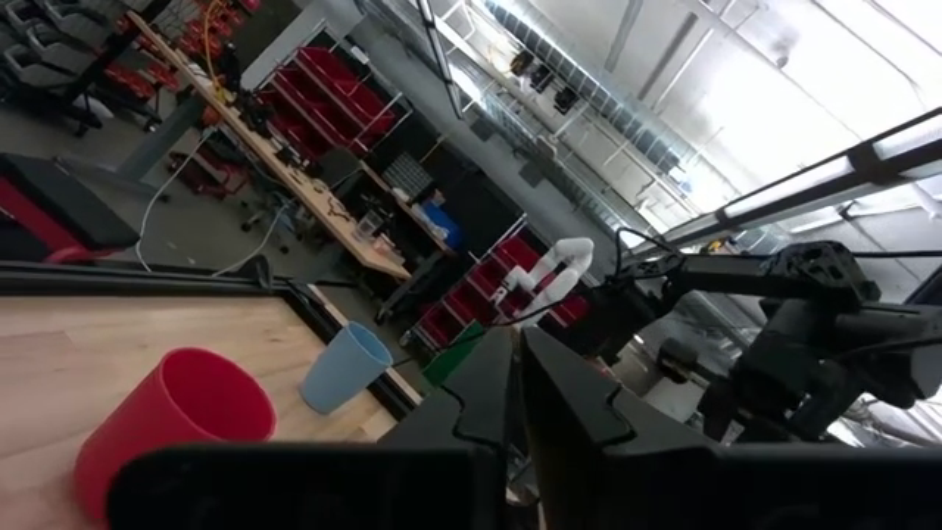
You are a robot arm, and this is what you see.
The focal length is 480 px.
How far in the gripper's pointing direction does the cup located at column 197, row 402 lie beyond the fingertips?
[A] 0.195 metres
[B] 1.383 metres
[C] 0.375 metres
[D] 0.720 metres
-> A
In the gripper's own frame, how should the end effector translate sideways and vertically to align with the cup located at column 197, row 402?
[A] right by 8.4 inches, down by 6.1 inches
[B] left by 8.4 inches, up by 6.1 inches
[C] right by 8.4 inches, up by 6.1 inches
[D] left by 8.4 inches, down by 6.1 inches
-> D
